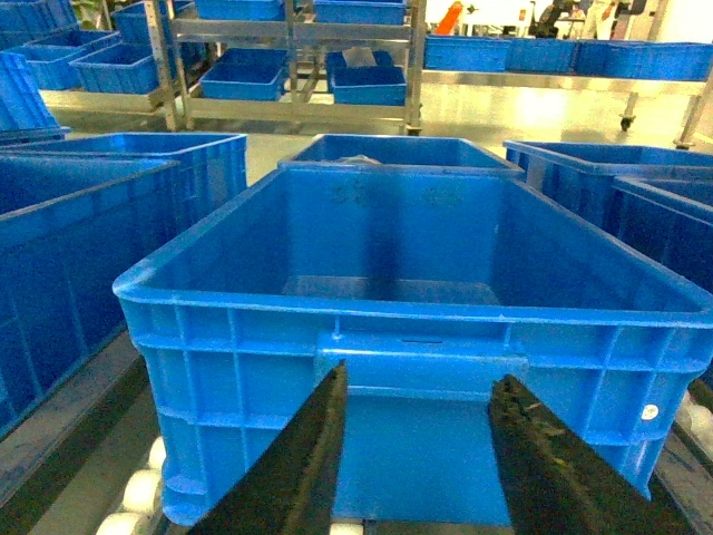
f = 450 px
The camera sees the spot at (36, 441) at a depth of 320 mm.
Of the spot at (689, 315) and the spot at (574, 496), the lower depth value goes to the spot at (574, 496).
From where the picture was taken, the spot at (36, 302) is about 375 mm away.
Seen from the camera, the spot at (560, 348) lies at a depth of 223 mm.
